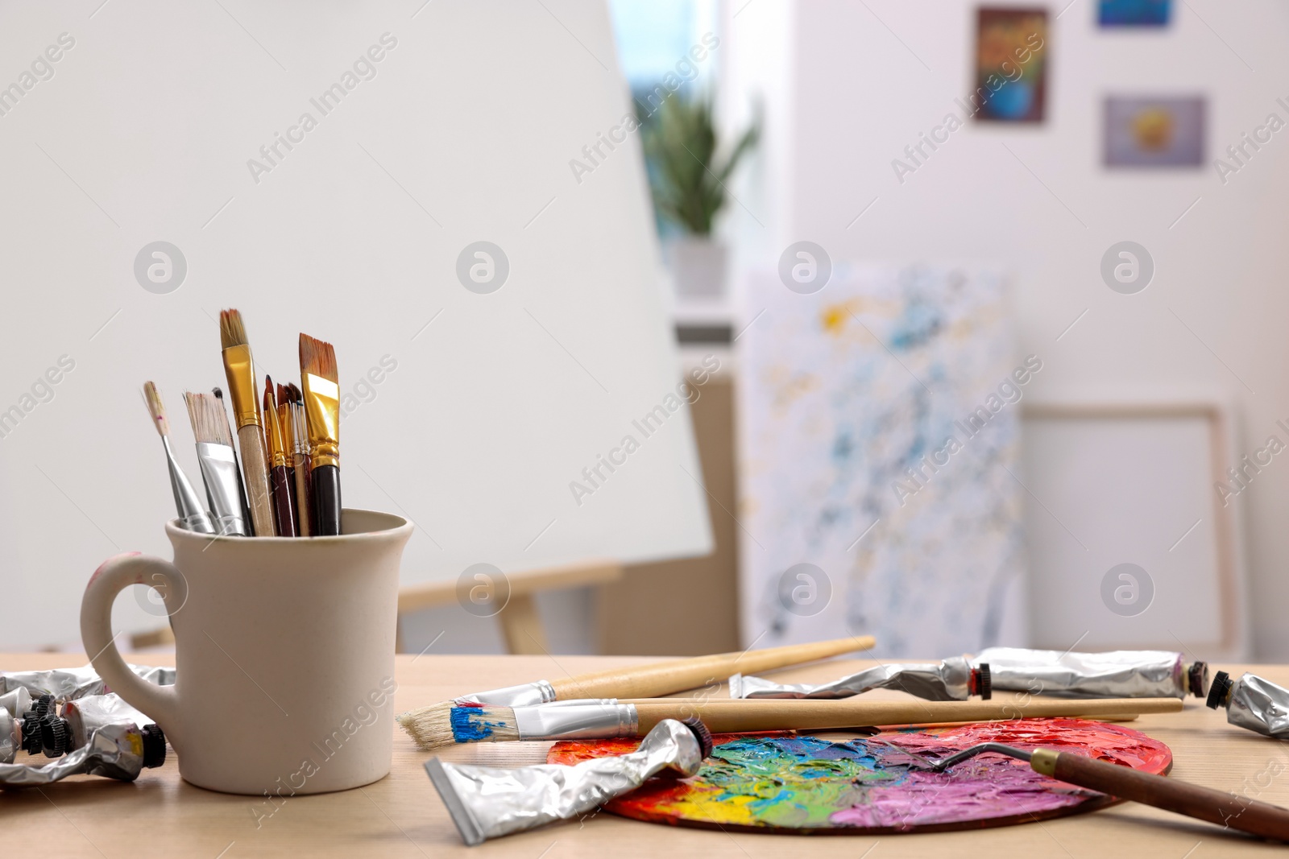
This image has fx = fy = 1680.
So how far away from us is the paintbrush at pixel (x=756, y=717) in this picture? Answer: 68.8 cm
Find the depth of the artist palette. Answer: 64.5 cm
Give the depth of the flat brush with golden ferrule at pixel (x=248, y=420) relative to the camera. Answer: 65.4 cm
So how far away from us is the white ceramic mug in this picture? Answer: 63.1 cm
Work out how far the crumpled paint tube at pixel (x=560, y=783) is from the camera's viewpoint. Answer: 62.5 cm
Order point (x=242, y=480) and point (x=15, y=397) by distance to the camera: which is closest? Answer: point (x=242, y=480)
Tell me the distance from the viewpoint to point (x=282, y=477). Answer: 65.9 cm
